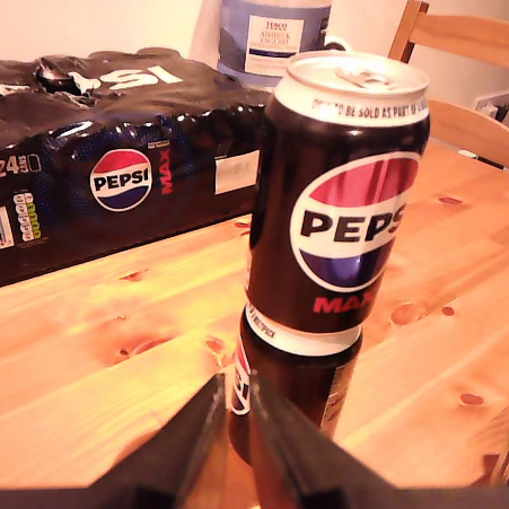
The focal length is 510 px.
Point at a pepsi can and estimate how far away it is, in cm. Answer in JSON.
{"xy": [345, 113], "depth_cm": 17.7}
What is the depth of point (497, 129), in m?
0.805
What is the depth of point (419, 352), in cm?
40.5
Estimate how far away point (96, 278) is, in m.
0.459
